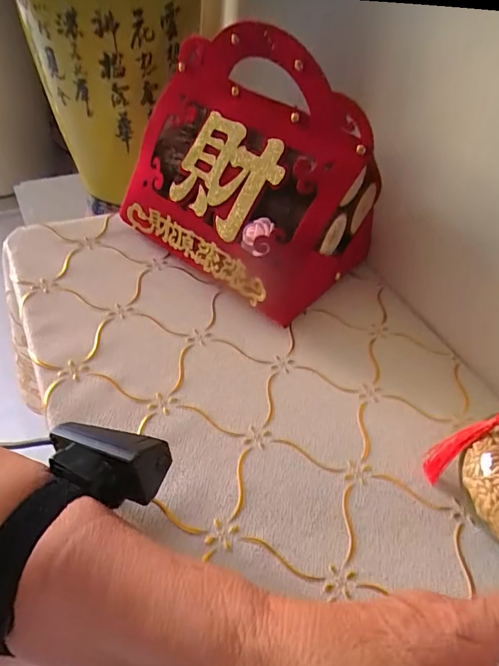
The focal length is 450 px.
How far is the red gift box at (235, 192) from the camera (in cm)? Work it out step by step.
Edge pixels: (153, 109), (368, 252)
True span ≈ 23.4 cm
Span in pixels = √((368 − 153)² + (252 − 109)²) = 258 px
Depth = focal length × true span ÷ span in pixels = 450 × 23.4 ÷ 258 = 40.8 cm
